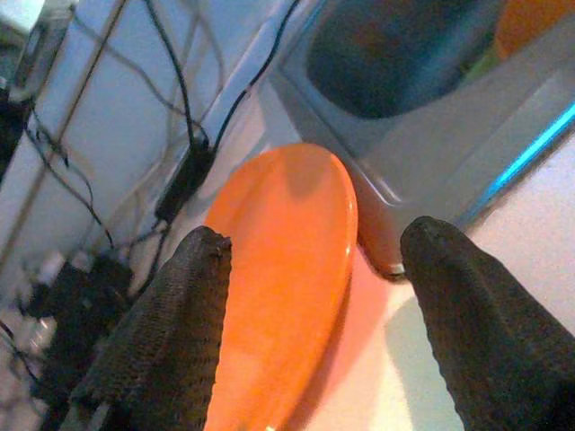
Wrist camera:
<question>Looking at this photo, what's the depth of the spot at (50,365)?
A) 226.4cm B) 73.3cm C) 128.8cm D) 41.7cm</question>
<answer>D)</answer>
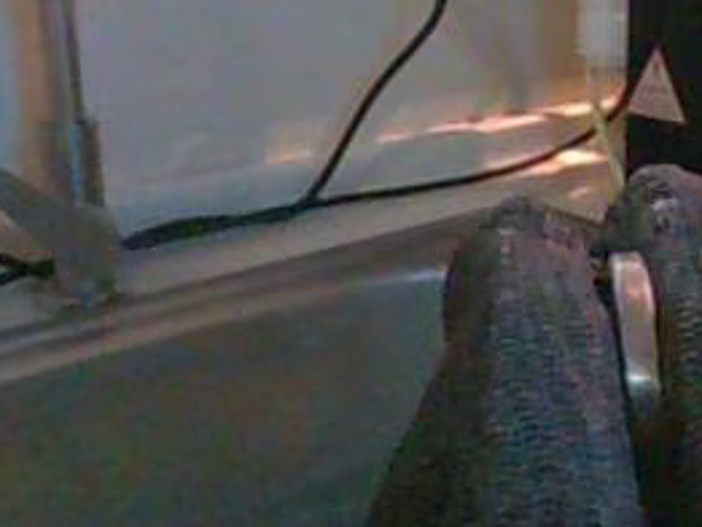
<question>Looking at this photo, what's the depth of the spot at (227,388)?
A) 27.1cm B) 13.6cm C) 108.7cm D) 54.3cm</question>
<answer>D)</answer>
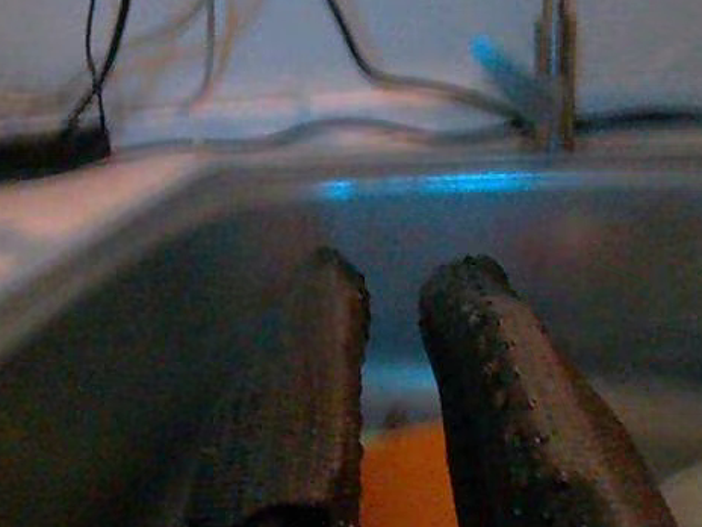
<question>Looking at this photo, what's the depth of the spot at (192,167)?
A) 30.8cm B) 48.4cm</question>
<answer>B)</answer>
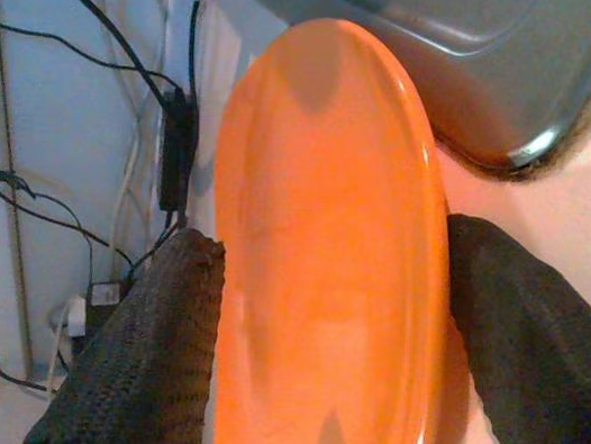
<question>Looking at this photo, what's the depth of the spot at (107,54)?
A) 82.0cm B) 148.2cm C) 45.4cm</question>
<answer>C)</answer>
